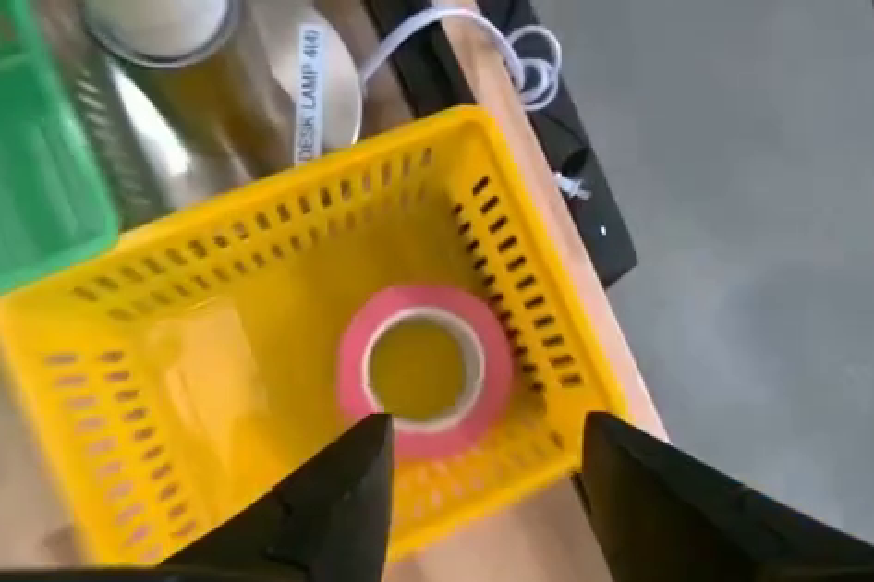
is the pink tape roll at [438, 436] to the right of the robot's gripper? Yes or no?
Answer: no
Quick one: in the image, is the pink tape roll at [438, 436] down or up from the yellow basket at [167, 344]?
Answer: down
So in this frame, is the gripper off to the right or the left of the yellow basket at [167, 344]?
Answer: right
